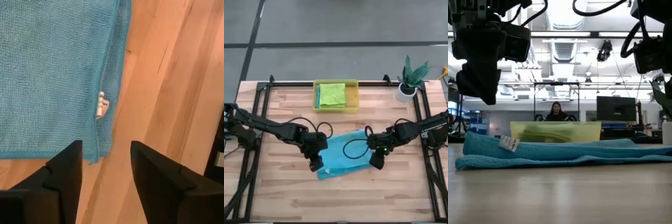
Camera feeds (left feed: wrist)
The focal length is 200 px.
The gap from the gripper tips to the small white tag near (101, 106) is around 0.09 m.
